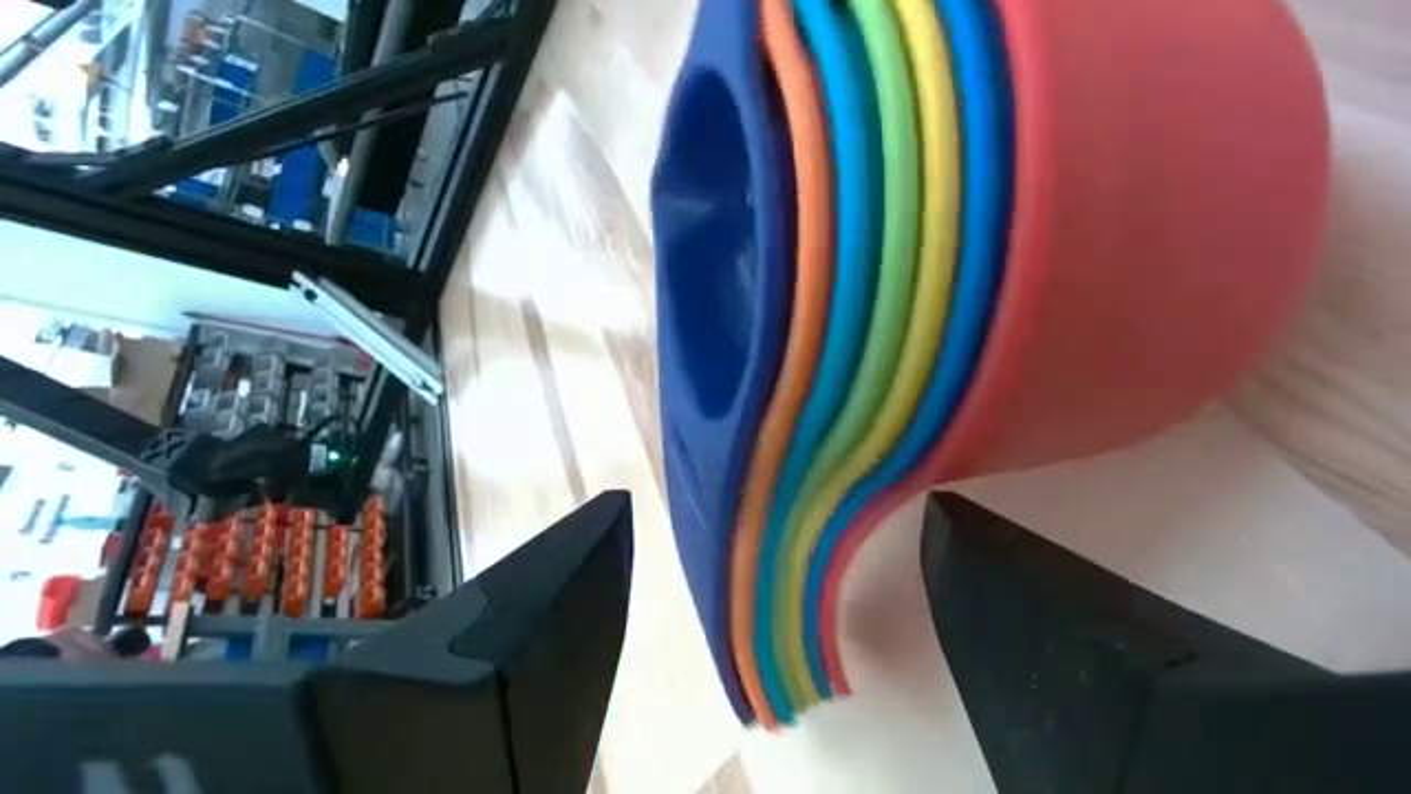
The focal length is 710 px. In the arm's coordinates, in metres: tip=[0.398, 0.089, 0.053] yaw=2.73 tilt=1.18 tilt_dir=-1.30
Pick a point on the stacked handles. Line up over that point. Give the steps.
Stacked handles: pixel (774, 640)
Where the gripper would land: (782, 523)
Error right in the picture ≈ -0.007 m
Error up in the picture ≈ -0.016 m
Picture right, in the arm's axes = (cos(yaw), sin(yaw)) = (cos(2.73), sin(2.73)) = (-0.916, 0.400)
Picture up, in the arm's axes = (-sin(yaw), cos(yaw)) = (-0.400, -0.916)
Move = error right × picture right + error up × picture up = -0.007 × (-0.916, 0.400) + (-0.016) × (-0.400, -0.916) = (0.013, 0.012) m
Goal = tip + move = (0.398, 0.089) + (0.013, 0.012) = (0.411, 0.101) m
Distance to move = √(0.013² + 0.012²) = 0.018 m
Lined up before the move (within 0.02 m)? 0.018 < 0.02, so yes
